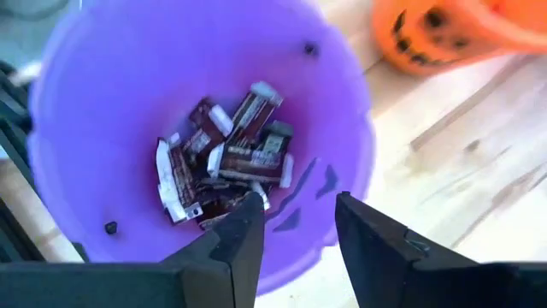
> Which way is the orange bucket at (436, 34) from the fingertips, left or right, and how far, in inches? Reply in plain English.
Probably 4.6 in right.
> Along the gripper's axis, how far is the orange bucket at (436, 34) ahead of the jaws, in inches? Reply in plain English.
About 5.5 in along the axis.
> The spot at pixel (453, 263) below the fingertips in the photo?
Yes.
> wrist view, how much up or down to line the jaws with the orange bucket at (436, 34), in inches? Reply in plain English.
A correction of 2.8 in up.
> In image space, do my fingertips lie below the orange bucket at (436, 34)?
Yes.
